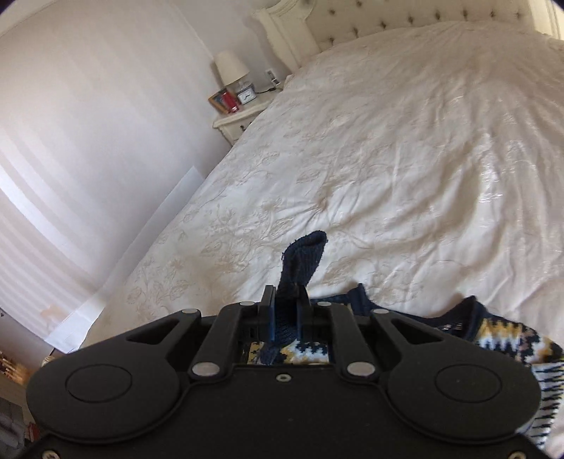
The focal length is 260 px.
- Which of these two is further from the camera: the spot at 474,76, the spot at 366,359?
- the spot at 474,76
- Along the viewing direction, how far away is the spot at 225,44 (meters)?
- 1.515 meters
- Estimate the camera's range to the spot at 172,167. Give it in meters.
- 1.498 meters
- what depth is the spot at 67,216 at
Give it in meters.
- 0.995 meters
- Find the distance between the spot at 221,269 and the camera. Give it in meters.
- 0.531 meters
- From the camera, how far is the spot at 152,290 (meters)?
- 0.571 meters
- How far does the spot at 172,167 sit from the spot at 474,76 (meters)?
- 1.615 meters
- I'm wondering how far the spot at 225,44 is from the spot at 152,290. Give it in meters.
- 1.777 meters
